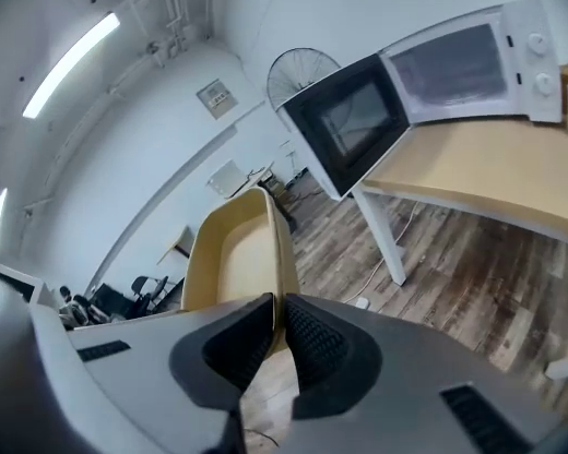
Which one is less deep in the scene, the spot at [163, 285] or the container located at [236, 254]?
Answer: The container located at [236, 254].
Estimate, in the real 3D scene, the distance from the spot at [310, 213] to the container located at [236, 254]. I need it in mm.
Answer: 1801 mm.
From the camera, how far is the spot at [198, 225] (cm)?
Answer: 272 cm.
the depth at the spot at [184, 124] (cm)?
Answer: 210 cm.
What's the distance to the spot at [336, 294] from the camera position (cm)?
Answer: 105 cm.
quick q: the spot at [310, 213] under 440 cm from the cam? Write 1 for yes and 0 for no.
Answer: 1
